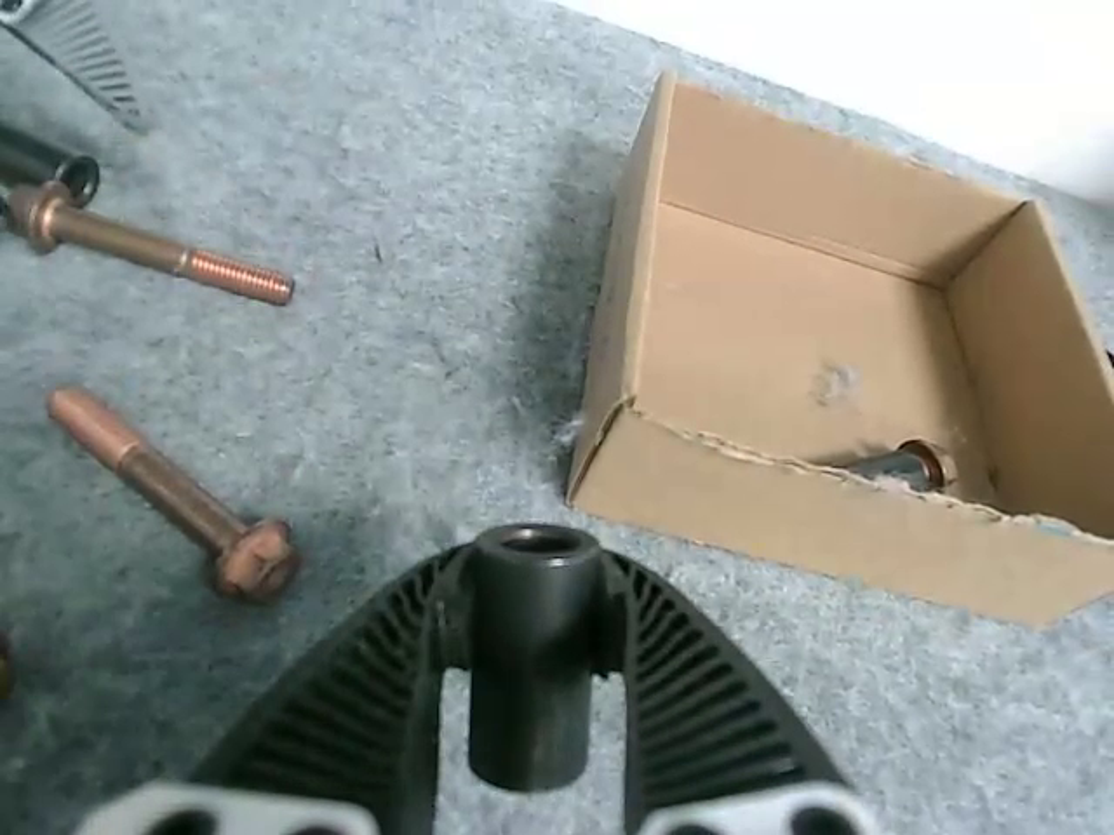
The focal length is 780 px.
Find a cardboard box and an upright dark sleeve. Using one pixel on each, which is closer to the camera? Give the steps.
Cardboard box: at (820, 541), depth ≈ 21.2 cm
Upright dark sleeve: at (531, 660), depth ≈ 10.6 cm
Comparison: 10.6 < 21.2
Closer: upright dark sleeve
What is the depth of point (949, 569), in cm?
21.6
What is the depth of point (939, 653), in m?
0.224
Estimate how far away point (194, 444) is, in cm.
19.9
